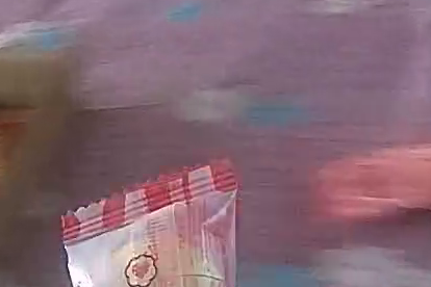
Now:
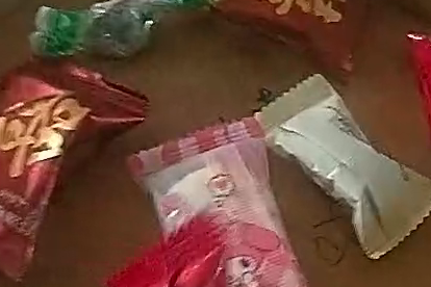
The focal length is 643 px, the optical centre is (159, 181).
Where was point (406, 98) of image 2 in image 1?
out of view
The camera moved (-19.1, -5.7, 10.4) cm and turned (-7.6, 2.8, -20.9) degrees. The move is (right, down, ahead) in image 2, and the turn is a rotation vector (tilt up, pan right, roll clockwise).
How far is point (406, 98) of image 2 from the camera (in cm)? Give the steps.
In image 1: out of view, so can't triangulate
Depth ≈ 21.4 cm
